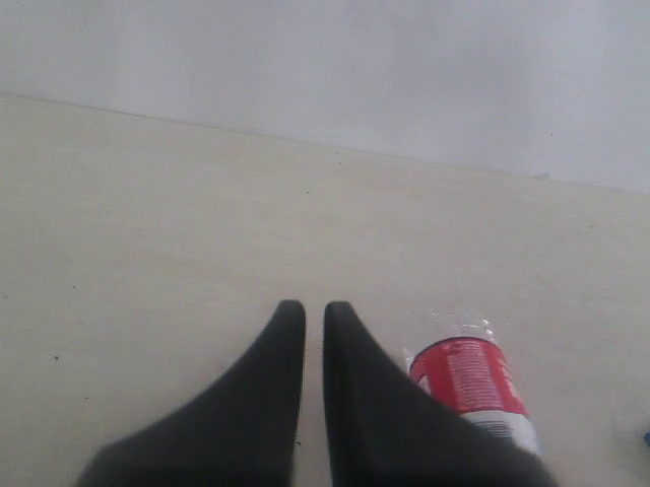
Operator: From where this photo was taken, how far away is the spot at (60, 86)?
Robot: 64.7 cm.
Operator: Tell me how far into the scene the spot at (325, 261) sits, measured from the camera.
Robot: 47.0 cm.
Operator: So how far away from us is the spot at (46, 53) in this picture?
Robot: 62.2 cm.
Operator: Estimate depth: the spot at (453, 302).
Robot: 45.1 cm.
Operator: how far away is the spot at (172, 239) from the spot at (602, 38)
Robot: 57.8 cm.
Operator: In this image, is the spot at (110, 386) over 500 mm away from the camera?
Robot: No.
